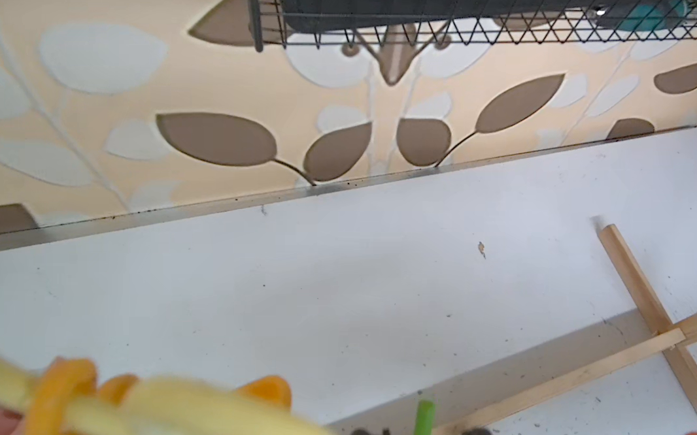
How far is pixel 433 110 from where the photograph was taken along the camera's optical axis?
476 mm

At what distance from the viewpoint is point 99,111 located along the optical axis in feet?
1.30

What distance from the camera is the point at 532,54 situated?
0.43 meters

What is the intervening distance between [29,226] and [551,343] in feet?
1.80

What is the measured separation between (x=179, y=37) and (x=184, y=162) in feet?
0.46

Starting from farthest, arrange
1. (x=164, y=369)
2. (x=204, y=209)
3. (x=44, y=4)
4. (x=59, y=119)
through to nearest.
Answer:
(x=204, y=209) > (x=164, y=369) > (x=59, y=119) > (x=44, y=4)

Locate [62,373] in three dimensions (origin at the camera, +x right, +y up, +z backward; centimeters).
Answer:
(-6.0, -3.1, -10.7)

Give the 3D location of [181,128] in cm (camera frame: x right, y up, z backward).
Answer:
(-14.8, 7.7, -42.9)

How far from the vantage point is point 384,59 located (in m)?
0.41

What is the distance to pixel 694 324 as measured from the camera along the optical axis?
0.40m

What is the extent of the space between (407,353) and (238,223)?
0.22m

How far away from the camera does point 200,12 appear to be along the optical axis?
1.106 feet

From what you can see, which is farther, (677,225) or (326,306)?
(677,225)

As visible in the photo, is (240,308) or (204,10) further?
(240,308)

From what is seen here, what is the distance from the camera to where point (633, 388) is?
42.5cm

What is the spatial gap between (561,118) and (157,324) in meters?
0.51

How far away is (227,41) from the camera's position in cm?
36.1

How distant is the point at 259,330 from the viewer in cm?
44.7

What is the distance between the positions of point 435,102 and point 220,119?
218mm

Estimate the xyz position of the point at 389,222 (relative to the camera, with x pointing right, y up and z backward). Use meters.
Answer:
(0.051, -0.005, -0.509)

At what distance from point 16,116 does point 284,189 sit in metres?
0.24

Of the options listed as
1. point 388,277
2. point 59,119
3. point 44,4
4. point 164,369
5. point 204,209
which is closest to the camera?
point 44,4

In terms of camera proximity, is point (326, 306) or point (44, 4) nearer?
point (44, 4)
